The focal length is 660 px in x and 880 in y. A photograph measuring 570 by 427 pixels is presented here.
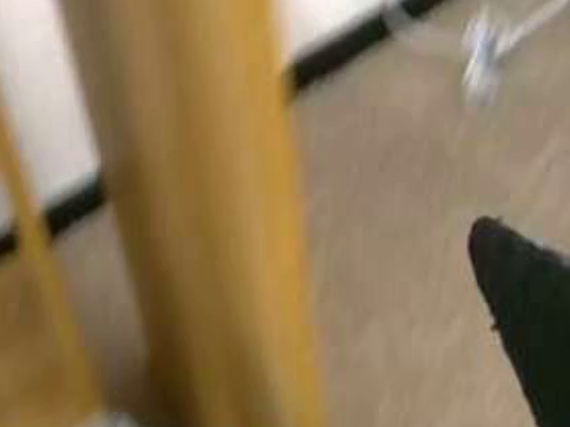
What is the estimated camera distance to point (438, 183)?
101.6 centimetres

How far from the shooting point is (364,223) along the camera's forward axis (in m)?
0.98

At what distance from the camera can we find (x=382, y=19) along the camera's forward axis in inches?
46.56

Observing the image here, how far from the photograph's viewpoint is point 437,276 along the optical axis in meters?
0.90

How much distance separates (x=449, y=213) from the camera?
0.97 metres

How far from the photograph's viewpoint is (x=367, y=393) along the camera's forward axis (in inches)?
31.28

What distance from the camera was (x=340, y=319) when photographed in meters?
0.87

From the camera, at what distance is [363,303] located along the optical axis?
2.901ft

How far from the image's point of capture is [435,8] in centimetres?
122.8
